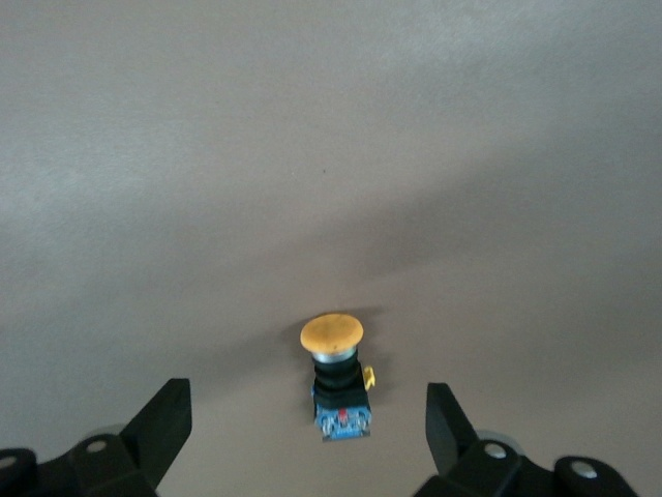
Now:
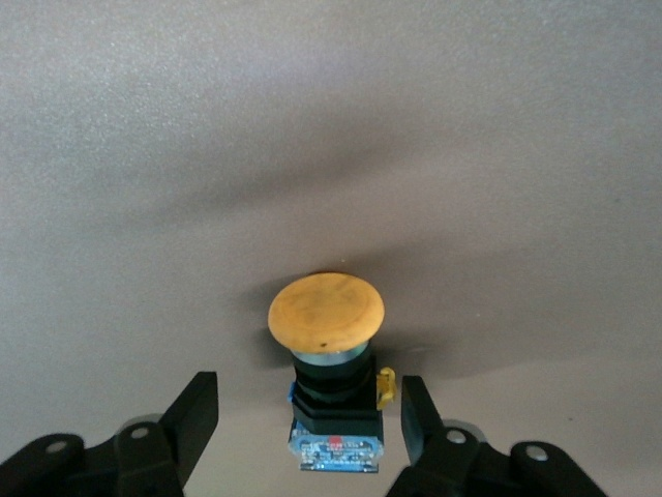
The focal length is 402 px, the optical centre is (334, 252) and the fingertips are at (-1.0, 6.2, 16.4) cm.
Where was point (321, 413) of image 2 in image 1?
[334, 395]
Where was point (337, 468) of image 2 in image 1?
[345, 436]
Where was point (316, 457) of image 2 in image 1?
[331, 429]
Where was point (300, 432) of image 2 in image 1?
[321, 411]
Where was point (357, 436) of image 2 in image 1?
[355, 408]
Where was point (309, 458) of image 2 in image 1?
[328, 430]
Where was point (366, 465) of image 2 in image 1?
[362, 430]
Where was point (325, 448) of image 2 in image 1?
[337, 421]
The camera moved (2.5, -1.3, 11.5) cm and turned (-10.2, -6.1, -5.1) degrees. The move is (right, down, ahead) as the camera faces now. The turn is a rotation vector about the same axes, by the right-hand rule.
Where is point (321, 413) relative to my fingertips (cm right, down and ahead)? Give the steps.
Match in image 1: (334, 395)
Lens distortion: small
With the camera's turn undone = (334, 395) rotated by (10.2, 6.1, 5.1) degrees = (367, 320)
Shift in y = 320 - 413 = -93 px
Pixels from centre = 320 - 252 = 68 px
Depth = (focal length * move down - pixels from centre * move ahead) / shift = (402 * (-1.3) - 68 * 11.5) / (-93) = (-522.6 - 782) / (-93) = -1304.6 / (-93) = 14.0 cm
Right of the camera = (x - centre x) * depth / focal length = (321 - 334) * 14.0 / 402 = -0.5 cm
Down from the camera = (y - centre y) * depth / focal length = (413 - 252) * 14.0 / 402 = 5.6 cm
From the fingertips = (right, down, depth) - fingertips = (-0.5, 5.6, 14.0) - (-1.0, 6.2, 16.4) = (0.5, -0.6, -2.4) cm
If I closed now, would that point be between the fingertips? yes
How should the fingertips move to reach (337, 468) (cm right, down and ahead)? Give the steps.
Match in image 1: (345, 436)
Lens distortion: small
With the camera's turn undone = (345, 436) rotated by (10.2, 6.1, 5.1) degrees = (374, 358)
Shift in y = 358 - 468 = -110 px
Pixels from centre = 358 - 252 = 106 px
Depth = (focal length * move down - pixels from centre * move ahead) / shift = (402 * (-1.3) - 106 * 11.5) / (-110) = (-522.6 - 1219) / (-110) = -1741.6 / (-110) = 15.8 cm
Right of the camera = (x - centre x) * depth / focal length = (337 - 334) * 15.8 / 402 = 0.1 cm
Down from the camera = (y - centre y) * depth / focal length = (468 - 252) * 15.8 / 402 = 8.5 cm
From the fingertips = (right, down, depth) - fingertips = (0.1, 8.5, 15.8) - (-1.0, 6.2, 16.4) = (1.1, 2.3, -0.6) cm
If I closed now, would that point be between the fingertips? no
